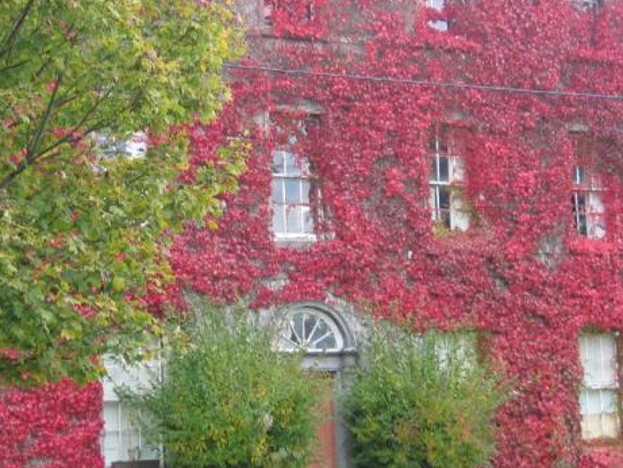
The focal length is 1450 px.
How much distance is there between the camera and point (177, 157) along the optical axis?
13.1 metres

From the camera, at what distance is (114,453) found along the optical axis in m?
22.1

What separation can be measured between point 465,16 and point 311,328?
6377 mm

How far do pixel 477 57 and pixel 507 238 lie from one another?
3273 mm

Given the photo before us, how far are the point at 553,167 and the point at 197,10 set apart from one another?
46.3 ft

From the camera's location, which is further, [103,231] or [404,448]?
[404,448]

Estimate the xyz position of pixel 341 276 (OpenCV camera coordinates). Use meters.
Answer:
(0.49, 0.71, 24.14)

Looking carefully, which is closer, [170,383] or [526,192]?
[170,383]

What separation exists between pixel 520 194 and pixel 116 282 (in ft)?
48.3

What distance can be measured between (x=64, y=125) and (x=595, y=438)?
1615 centimetres

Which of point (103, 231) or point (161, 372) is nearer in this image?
point (103, 231)

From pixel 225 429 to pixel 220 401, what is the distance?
417 millimetres

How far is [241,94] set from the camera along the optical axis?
23.7m

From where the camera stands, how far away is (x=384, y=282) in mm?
24519

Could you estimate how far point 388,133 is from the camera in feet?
81.6

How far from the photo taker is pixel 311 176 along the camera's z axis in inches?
958

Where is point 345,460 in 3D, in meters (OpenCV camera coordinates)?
(0.55, 3.71, 23.86)

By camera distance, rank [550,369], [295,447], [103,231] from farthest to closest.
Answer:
[550,369] > [295,447] > [103,231]

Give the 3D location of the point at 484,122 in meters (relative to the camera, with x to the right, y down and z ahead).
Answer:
(3.06, -1.98, 25.77)

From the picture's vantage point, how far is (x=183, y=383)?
70.7 ft

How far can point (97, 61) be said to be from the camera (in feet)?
40.8

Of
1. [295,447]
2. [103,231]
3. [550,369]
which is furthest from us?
[550,369]

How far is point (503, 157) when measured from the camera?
25783 mm
